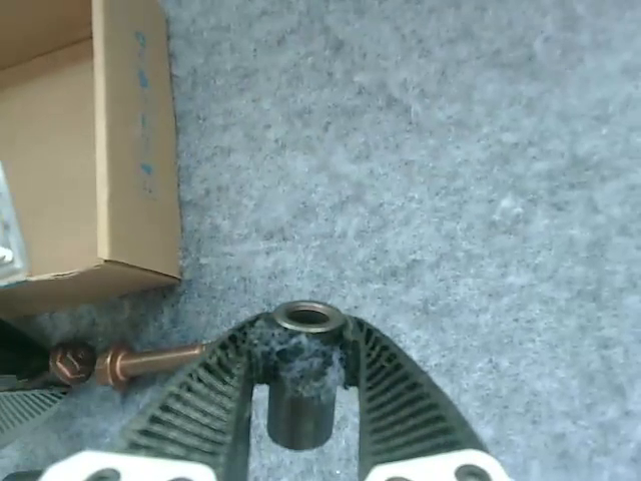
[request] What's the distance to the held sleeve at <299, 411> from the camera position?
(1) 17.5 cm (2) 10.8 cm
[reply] (2)
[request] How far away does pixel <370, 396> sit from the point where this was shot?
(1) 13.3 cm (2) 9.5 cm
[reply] (2)
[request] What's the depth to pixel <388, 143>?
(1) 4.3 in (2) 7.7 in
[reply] (2)
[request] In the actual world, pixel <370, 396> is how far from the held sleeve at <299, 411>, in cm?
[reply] 2.2 cm
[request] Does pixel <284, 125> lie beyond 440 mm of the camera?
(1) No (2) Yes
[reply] (1)
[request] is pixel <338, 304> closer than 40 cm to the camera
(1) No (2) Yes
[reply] (2)
